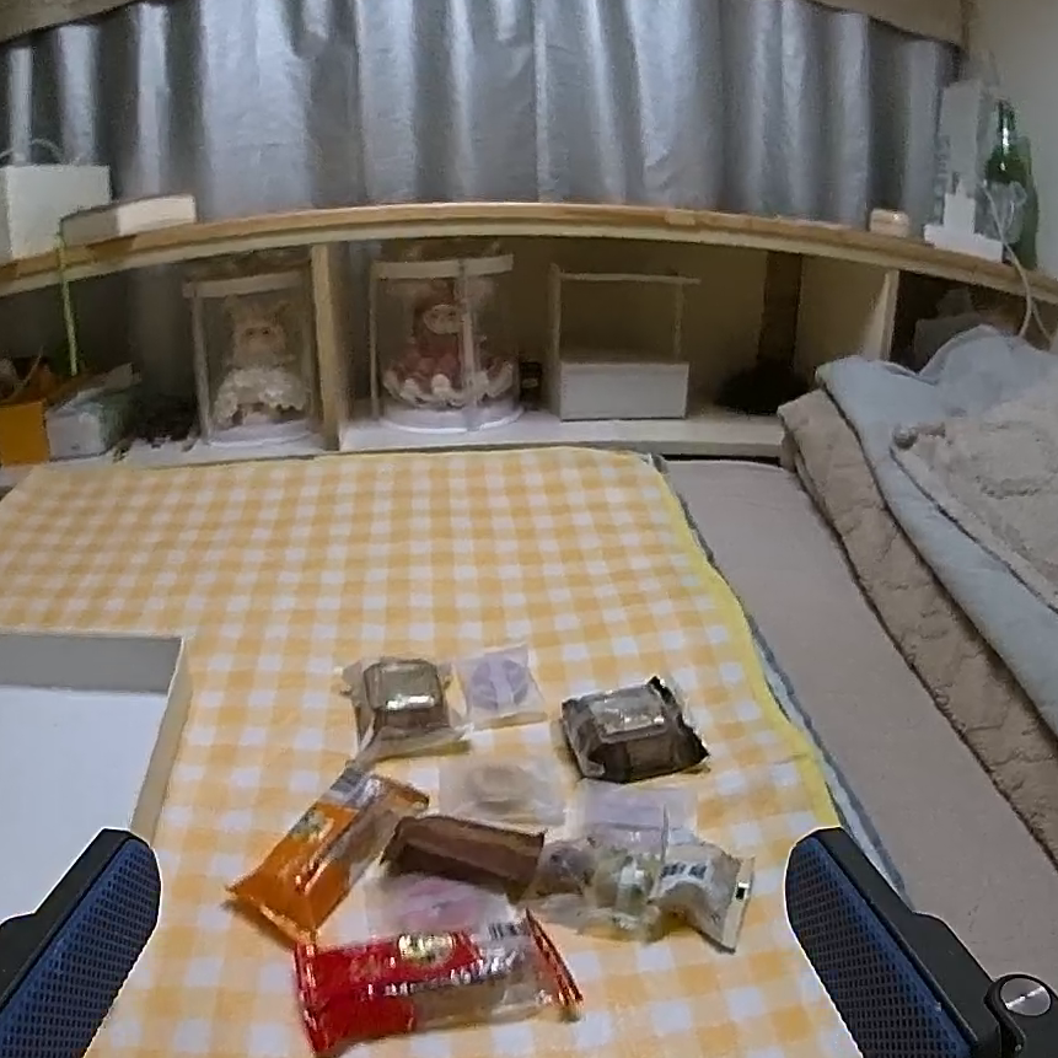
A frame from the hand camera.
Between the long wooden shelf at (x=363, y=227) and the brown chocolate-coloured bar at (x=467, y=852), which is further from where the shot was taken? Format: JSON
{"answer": "long wooden shelf"}
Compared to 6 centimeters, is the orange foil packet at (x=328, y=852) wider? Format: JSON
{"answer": false}
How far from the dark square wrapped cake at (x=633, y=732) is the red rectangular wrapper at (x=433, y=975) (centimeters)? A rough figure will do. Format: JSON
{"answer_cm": 21}
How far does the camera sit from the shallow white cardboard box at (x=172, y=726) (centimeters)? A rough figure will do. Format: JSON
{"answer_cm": 48}
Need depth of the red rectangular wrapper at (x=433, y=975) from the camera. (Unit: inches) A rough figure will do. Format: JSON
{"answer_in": 13}
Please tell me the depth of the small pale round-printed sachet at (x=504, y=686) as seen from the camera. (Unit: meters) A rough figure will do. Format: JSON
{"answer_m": 0.55}
